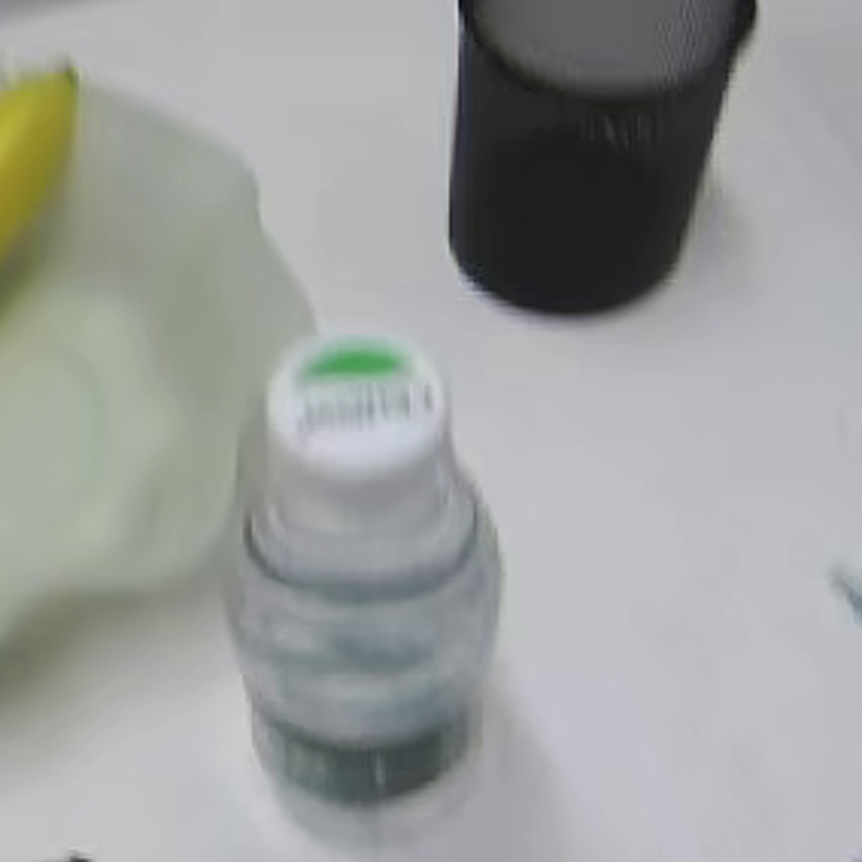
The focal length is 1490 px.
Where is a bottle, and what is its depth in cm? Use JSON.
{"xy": [362, 587], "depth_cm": 27.5}
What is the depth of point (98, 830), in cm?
38.8
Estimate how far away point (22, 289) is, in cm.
46.4
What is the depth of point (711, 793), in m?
0.397
